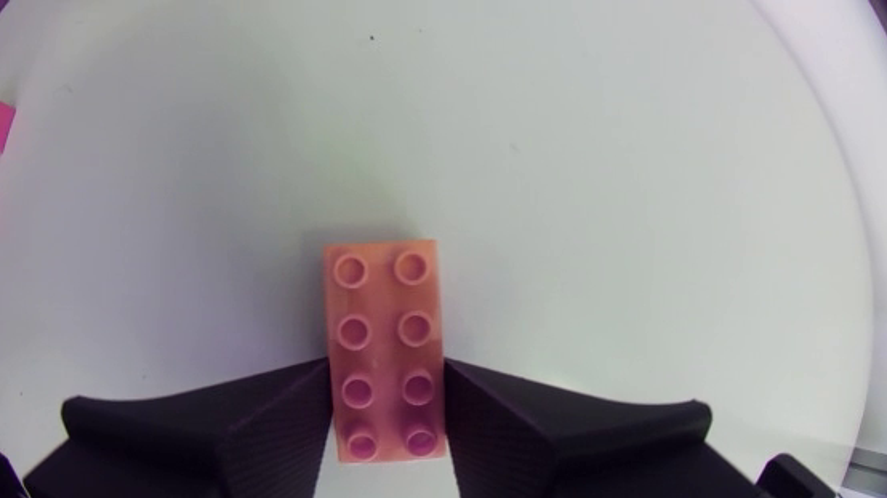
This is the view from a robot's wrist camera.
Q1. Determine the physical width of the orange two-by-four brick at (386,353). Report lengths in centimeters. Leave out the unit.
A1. 3.0

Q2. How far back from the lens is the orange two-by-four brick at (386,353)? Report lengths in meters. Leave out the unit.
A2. 0.093

